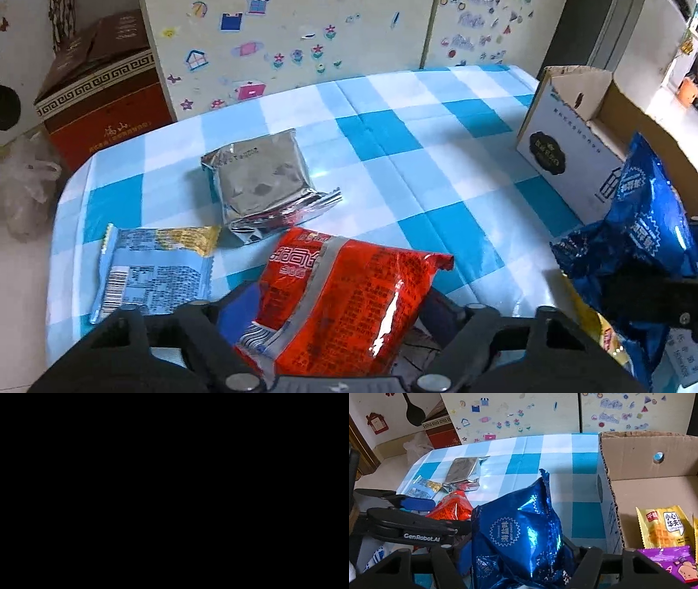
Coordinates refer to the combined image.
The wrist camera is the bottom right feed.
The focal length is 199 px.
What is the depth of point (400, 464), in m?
1.031
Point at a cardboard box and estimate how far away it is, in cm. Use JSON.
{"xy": [651, 460], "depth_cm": 22.7}
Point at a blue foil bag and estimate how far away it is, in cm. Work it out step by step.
Location: (518, 532)
Opposite edges: (471, 532), (562, 531)
Apparent size = sqrt((562 - 471)^2 + (532 - 531)^2) = 91 px
Real size: about 5.6 cm
Depth = focal length * real size / apparent size = 199 * 5.6 / 91 = 12.2 cm
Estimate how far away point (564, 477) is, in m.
0.296
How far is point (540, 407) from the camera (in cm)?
34.6
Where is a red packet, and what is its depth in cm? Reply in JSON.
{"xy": [452, 511], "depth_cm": 24.5}
